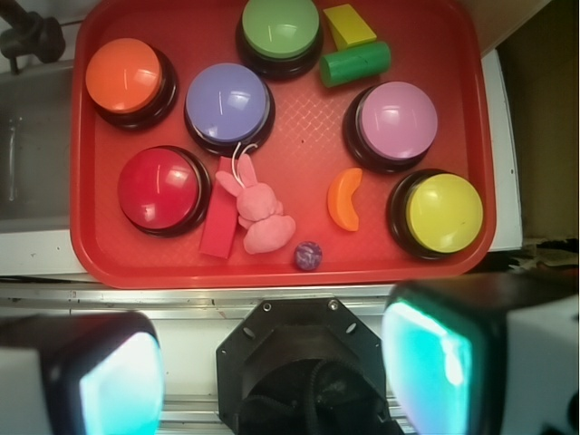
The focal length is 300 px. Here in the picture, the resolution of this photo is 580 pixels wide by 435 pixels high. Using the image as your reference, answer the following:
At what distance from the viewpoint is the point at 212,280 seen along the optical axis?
0.908 ft

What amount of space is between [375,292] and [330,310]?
5.0 cm

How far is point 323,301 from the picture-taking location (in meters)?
0.271

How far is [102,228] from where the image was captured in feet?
0.941

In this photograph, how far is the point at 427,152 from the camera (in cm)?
29.1

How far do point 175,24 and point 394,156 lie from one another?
0.255 metres

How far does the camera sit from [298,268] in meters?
0.282

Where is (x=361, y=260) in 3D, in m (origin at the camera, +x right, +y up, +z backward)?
(0.083, -0.037, -0.288)

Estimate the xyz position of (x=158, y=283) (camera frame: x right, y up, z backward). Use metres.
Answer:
(-0.109, -0.057, -0.276)

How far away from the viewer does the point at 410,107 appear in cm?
26.0

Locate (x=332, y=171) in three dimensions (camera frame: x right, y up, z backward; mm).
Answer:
(55, 49, -290)

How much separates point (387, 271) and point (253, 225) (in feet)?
0.437

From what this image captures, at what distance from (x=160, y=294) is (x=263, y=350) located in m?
0.112

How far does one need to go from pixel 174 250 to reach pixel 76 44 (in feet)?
0.768

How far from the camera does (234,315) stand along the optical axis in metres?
0.284

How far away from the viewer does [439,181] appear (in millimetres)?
261

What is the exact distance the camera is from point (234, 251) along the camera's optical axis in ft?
0.941

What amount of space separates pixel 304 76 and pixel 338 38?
0.048 m
